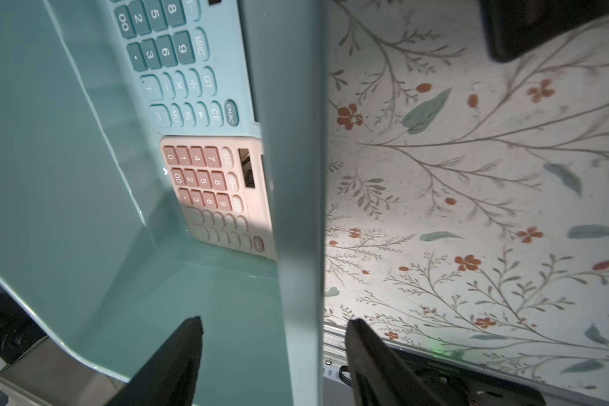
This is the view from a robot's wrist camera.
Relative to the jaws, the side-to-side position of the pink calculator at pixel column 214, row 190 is 65 millimetres to the left.
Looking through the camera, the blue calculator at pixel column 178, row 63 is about 184 millimetres away.
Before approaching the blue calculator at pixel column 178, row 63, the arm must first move 80 millimetres to the left and 98 millimetres up.
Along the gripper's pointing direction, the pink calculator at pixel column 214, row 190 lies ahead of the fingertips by 151 millimetres.
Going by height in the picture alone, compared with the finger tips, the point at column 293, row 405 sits lower.
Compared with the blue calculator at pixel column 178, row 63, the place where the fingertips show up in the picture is lower.
